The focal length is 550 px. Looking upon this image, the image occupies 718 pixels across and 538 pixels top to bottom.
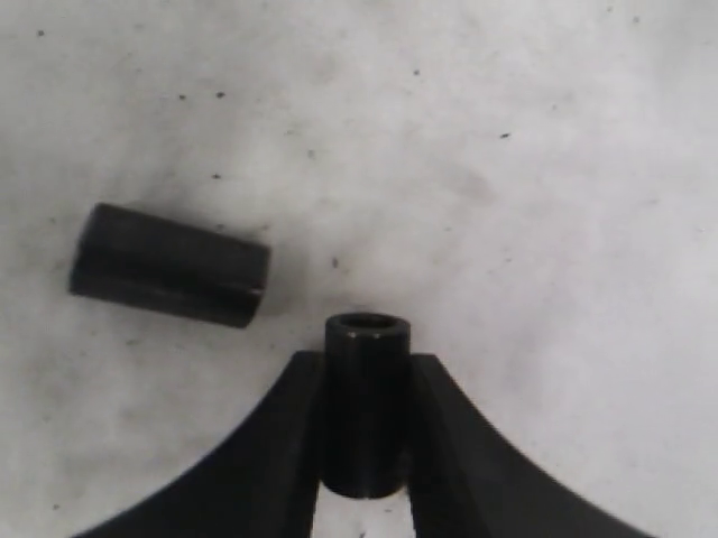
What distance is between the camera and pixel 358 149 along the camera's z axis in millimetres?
131

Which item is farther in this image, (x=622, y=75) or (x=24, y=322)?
(x=622, y=75)

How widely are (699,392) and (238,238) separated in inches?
5.83

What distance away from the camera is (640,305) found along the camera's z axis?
0.162 meters

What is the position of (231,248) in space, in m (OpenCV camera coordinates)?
(-0.027, 0.001, 0.115)

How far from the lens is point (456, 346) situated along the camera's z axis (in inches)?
5.67

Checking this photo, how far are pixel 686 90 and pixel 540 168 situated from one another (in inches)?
2.10

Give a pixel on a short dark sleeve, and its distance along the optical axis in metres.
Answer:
[366,427], 0.107 metres

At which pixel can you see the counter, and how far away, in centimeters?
[539,167], 14.8 centimeters

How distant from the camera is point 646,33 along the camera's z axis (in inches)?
6.09

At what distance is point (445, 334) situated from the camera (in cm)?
14.3

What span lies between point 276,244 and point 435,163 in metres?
0.045

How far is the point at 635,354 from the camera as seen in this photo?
0.163m

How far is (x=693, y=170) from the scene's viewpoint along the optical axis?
164 mm

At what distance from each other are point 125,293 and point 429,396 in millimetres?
60

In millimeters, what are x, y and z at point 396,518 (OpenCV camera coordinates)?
(9, 70, 142)

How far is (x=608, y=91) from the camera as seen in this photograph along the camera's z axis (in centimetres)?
15.2

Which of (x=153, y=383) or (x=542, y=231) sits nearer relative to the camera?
(x=153, y=383)

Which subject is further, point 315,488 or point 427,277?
point 427,277
